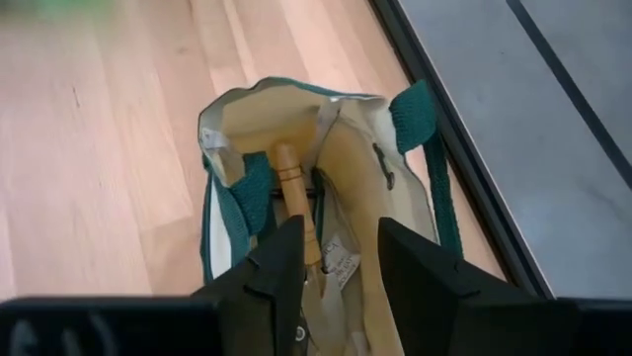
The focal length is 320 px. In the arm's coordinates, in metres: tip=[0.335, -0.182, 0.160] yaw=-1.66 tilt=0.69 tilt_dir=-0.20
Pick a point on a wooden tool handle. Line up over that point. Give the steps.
Wooden tool handle: at (294, 193)
Spot straight below the gripper: (307, 263)
Gap right in the picture ≈ -0.013 m
Gap up in the picture ≈ 0.048 m
Picture right, in the arm's axes = (cos(yaw), sin(yaw)) = (cos(-1.66), sin(-1.66)) = (-0.089, -0.996)
Picture up, in the arm's axes = (-sin(yaw), cos(yaw)) = (0.996, -0.089)
Move = gap right * picture right + gap up * picture up = -0.013 * (-0.089, -0.996) + 0.048 * (0.996, -0.089) = (0.049, 0.009) m
Goal = tip + move = (0.335, -0.182) + (0.049, 0.009) = (0.384, -0.173) m
Length of the move = sqrt(0.049^2 + 0.009^2) = 0.050 m
Lined up before moving (within 0.02 m)? 0.050 >= 0.02, so no
